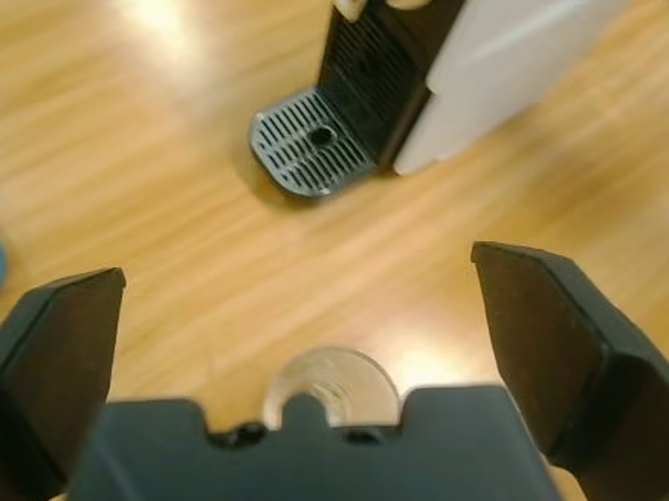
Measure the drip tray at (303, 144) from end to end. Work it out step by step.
Real size: about 8.3 cm
Edges: (273, 105), (338, 189)
Size in pixels = sqrt((338 - 273)^2 + (189 - 105)^2) = 106 px
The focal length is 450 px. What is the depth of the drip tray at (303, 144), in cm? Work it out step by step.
Depth = focal length * real size / size in pixels = 450 * 8.3 / 106 = 35.2 cm
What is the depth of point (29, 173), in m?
0.34
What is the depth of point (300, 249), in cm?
34.3
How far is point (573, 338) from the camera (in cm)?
8.1
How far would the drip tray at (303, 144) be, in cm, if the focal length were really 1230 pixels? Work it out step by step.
Depth = focal length * real size / size in pixels = 1230 * 8.3 / 106 = 96.3 cm
